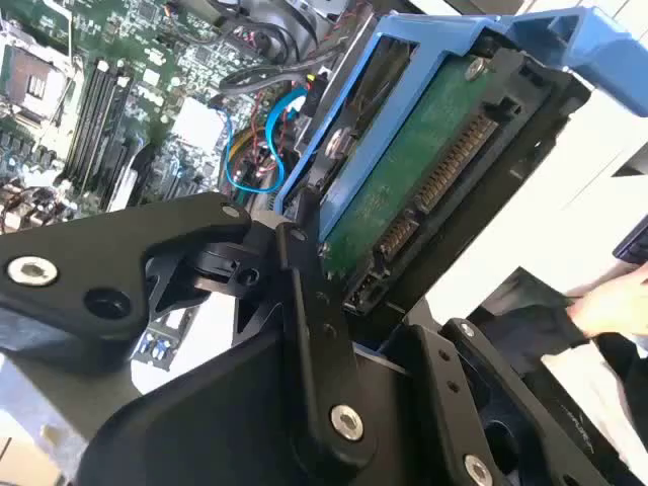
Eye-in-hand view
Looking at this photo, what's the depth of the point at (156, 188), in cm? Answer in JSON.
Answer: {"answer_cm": 46.2}
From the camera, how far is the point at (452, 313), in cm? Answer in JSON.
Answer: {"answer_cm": 58.4}
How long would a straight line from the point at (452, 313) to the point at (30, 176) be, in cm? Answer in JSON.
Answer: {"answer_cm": 56.8}
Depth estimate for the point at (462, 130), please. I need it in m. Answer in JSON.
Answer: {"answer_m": 0.099}
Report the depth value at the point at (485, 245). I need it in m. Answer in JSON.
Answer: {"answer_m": 0.520}
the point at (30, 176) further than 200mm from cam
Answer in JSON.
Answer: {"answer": true}
